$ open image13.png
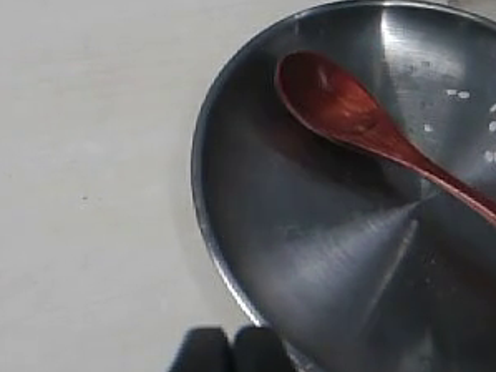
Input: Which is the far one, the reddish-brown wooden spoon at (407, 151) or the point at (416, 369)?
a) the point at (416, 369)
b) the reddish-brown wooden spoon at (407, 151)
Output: b)
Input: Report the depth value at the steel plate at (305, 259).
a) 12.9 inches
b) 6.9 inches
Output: a)
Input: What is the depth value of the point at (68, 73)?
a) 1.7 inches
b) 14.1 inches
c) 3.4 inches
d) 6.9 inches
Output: b)
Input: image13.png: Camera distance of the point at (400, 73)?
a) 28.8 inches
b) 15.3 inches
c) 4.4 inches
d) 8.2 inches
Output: b)
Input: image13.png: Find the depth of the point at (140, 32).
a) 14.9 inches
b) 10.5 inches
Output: a)
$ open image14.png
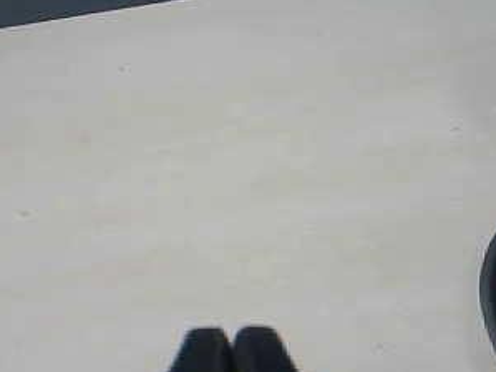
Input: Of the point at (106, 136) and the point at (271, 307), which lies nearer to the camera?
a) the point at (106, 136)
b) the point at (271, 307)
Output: b)
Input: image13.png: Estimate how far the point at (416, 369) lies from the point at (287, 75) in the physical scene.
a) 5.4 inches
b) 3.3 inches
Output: a)
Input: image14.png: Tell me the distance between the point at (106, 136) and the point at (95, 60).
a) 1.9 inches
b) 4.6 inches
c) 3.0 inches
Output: b)
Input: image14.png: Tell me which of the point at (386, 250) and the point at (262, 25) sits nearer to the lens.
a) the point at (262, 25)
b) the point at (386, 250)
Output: b)
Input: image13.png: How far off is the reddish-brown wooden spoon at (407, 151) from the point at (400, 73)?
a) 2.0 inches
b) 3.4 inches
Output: a)
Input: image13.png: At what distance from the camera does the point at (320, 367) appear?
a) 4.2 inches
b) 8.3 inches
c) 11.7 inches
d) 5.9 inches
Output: c)
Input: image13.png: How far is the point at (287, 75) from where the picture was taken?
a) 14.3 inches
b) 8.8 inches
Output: a)
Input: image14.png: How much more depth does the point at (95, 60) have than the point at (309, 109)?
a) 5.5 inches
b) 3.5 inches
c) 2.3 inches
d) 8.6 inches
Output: b)
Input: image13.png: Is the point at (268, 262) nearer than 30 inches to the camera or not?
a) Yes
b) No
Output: a)
